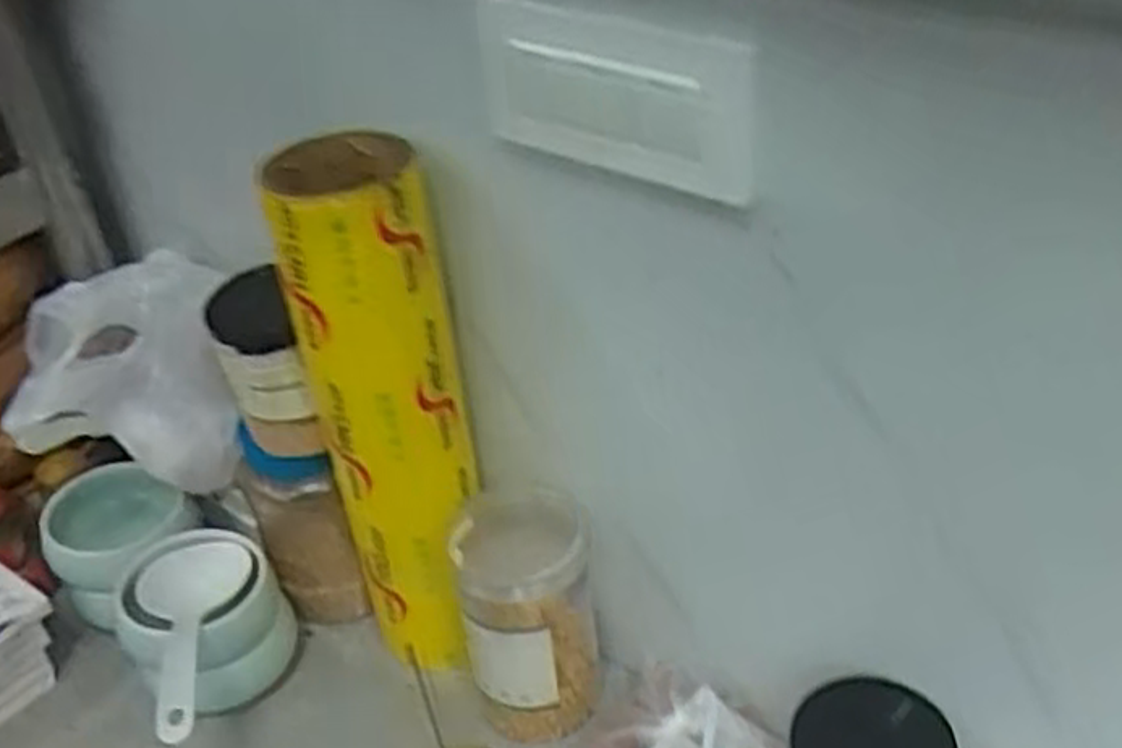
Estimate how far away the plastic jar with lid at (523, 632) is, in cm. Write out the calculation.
Opposite edges: (511, 490), (539, 742)
True span ≈ 15.8 cm
Span in pixels = √((539 − 511)² + (742 − 490)²) = 254 px
Focal length ≈ 1110 px
Depth = focal length × true span ÷ span in pixels = 1110 × 15.8 ÷ 254 = 69.0 cm
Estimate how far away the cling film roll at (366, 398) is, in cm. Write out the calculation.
Opposite edges: (325, 133), (458, 667)
True span ≈ 33.6 cm
Span in pixels = √((458 − 325)² + (667 − 133)²) = 550 px
Depth = focal length × true span ÷ span in pixels = 1110 × 33.6 ÷ 550 = 67.8 cm
